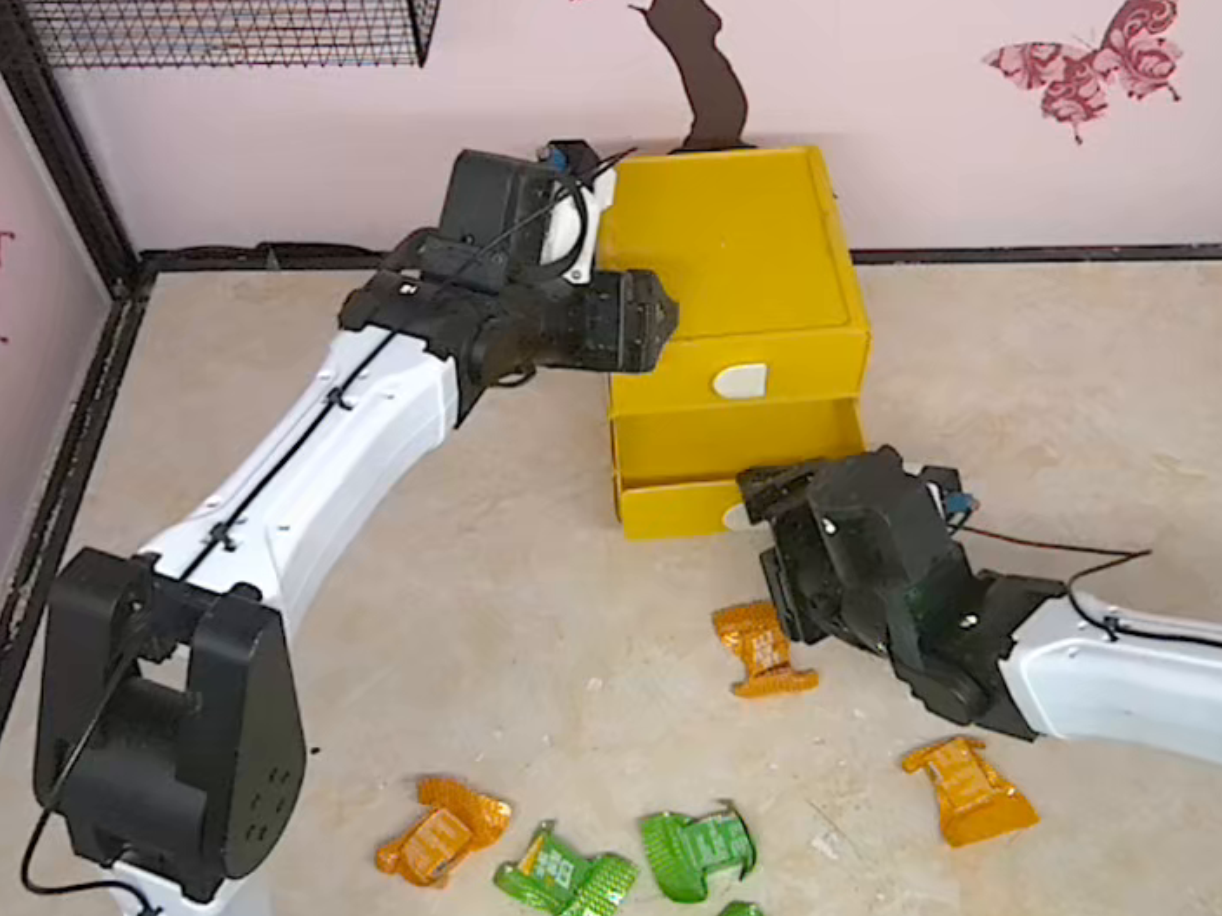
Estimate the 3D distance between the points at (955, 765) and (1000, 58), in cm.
61.7
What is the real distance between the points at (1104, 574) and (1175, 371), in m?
0.512
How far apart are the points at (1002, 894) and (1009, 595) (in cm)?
28.9
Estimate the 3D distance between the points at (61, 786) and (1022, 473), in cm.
79.1
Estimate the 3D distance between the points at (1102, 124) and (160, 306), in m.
0.905
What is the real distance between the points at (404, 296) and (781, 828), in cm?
47.9
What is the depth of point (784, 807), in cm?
89.1
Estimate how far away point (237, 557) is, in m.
0.515
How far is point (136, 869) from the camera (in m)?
0.534
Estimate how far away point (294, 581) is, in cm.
53.7
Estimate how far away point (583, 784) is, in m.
0.910
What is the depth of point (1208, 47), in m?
1.119
